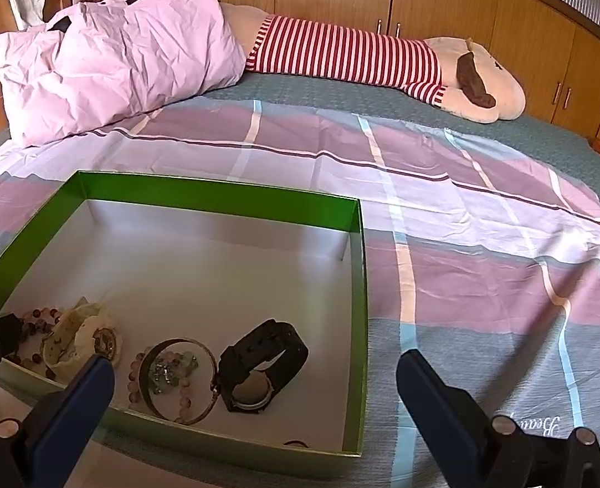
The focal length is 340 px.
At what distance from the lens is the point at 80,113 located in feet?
1.583

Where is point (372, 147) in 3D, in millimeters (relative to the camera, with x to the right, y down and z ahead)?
(121, -157, 539)

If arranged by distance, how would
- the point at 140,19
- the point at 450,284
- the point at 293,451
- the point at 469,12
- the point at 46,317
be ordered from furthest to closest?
the point at 469,12
the point at 140,19
the point at 450,284
the point at 46,317
the point at 293,451

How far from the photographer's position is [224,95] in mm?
691

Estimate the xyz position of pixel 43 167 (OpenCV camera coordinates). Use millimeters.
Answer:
(-395, -126, 413)

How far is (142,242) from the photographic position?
1.037 feet

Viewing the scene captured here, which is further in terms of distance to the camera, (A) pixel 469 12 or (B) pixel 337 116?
(A) pixel 469 12

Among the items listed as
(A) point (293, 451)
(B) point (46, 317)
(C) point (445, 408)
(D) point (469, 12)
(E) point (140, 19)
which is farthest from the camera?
(D) point (469, 12)

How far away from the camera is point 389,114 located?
69.3 cm

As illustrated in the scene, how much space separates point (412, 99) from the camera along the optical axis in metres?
0.824

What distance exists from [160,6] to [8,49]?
0.335 metres

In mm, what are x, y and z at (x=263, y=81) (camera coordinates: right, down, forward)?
(-82, -414, 796)

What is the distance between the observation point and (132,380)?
0.660ft

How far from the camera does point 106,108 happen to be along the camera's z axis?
50.9cm

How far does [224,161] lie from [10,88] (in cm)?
46.9

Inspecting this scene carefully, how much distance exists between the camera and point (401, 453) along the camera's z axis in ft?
0.642

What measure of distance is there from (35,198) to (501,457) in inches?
19.96

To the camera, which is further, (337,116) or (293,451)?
(337,116)

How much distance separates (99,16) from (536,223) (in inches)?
33.25

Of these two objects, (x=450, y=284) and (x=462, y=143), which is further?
(x=462, y=143)

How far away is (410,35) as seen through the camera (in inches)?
37.60

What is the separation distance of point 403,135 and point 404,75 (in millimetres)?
366

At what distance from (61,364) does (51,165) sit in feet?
1.281
